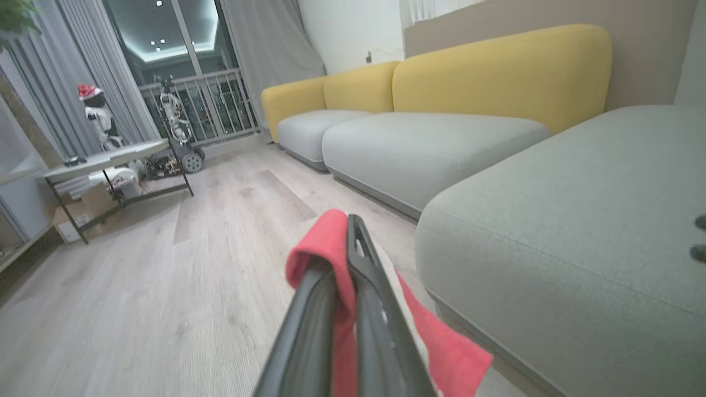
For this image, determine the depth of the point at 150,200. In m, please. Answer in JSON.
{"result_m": 2.245}
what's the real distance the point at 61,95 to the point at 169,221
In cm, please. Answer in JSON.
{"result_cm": 224.7}
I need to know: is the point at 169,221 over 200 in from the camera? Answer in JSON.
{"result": false}
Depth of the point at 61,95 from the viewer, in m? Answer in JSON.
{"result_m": 2.559}
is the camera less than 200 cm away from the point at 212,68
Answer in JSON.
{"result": false}
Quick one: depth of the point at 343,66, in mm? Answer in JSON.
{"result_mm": 3081}
